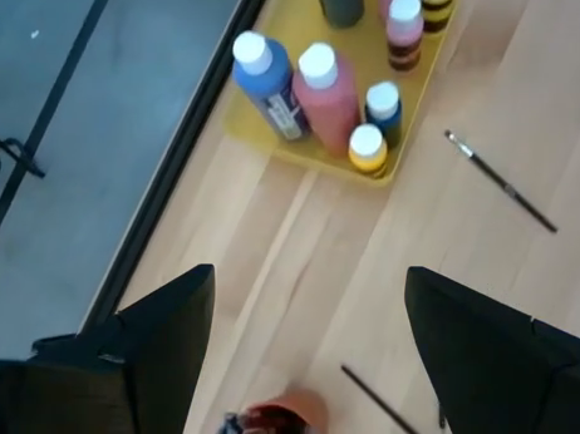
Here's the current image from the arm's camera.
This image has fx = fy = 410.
- Viewing this photo upside down, on which side of the small pink bottle seen at column 324, row 82 does the thin dark paintbrush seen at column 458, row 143 appear: right or left?
- Left.
- A curtain drawn across the picture starting from the left side would cover which first, the thin dark paintbrush or the small pink bottle seen at column 324, row 82?
- The small pink bottle.
